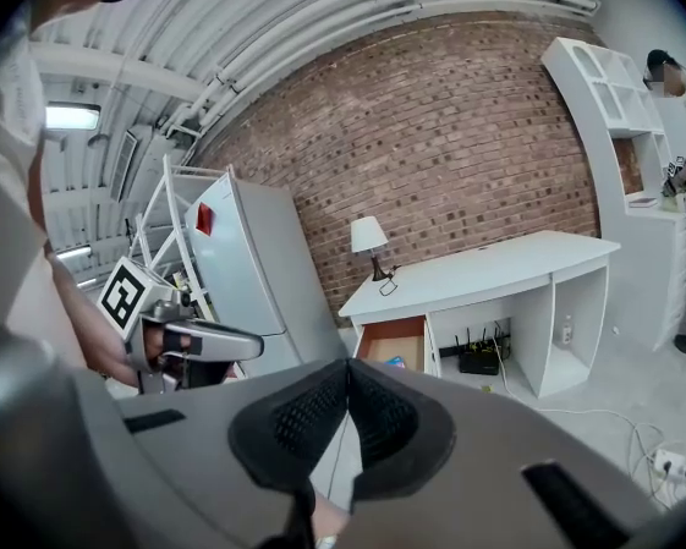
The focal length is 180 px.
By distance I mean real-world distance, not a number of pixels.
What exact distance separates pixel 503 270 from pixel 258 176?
1.80 metres

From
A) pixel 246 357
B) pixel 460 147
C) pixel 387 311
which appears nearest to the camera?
pixel 246 357

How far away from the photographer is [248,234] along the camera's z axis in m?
0.86

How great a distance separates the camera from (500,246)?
2.816 feet

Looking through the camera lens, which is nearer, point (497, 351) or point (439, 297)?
point (439, 297)

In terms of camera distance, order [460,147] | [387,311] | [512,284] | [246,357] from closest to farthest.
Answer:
[246,357], [512,284], [387,311], [460,147]

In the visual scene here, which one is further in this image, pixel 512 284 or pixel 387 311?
pixel 387 311

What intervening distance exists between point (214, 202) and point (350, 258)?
3.019 ft

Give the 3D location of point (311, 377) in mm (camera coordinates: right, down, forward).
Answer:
(-15, 48, 81)

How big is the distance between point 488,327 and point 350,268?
3.405 ft

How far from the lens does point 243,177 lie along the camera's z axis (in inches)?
58.02

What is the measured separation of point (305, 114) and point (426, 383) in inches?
66.77

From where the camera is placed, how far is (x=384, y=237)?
100.8cm

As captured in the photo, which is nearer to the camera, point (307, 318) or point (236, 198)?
point (236, 198)

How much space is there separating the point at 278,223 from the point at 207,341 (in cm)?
104.2

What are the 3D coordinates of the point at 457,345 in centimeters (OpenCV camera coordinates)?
(81.7, 51.4, 114.6)

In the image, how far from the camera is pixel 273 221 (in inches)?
41.39

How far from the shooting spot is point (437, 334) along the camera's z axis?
1153mm

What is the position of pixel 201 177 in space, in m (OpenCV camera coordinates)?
(-1.085, -0.724, 1.123)

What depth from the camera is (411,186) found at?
105.8 centimetres

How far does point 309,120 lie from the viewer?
1144 mm

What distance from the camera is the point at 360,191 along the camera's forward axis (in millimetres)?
1177

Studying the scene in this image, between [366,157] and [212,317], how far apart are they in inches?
57.90
